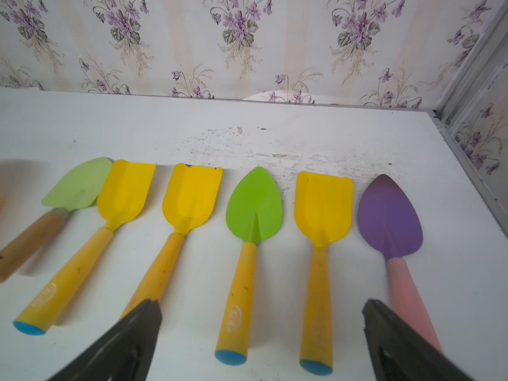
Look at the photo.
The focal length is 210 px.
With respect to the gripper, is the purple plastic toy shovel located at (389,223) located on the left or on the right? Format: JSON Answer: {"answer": "right"}
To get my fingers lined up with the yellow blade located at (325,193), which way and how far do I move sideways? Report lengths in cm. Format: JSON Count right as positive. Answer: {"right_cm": 9.6}
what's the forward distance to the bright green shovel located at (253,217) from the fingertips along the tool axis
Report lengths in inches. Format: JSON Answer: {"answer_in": 6.8}
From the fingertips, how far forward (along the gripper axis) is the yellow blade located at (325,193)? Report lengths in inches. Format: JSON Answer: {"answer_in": 7.8}
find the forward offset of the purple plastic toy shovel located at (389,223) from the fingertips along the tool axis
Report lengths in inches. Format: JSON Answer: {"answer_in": 6.7}
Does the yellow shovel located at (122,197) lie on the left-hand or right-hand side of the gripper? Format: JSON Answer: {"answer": "left"}
